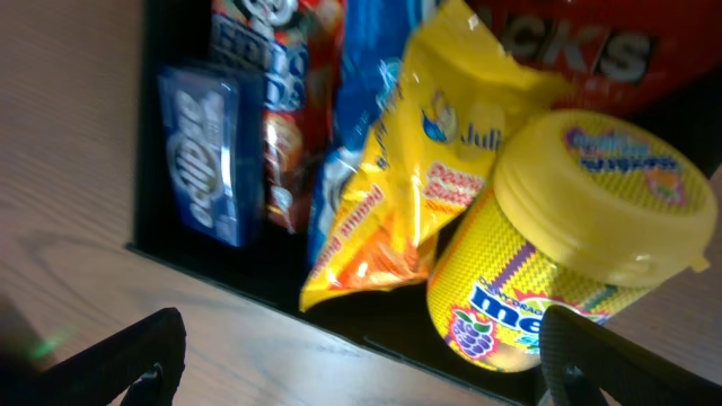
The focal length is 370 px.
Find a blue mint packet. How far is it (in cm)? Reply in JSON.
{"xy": [211, 95], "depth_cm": 13.5}
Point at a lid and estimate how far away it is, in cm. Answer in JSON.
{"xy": [605, 196], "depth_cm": 9.0}
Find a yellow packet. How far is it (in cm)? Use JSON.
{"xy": [469, 96], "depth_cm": 10.1}
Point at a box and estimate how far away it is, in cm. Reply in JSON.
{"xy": [377, 319], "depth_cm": 16.8}
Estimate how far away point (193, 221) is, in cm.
17.2
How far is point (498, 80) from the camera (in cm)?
10.2
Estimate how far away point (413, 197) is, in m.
0.111
